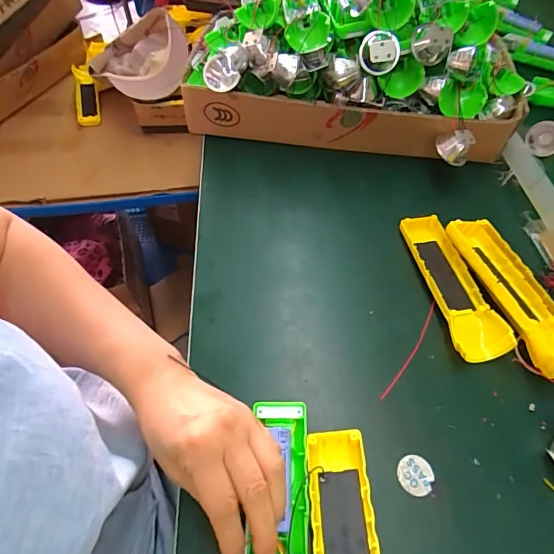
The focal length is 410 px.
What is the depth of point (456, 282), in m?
0.394
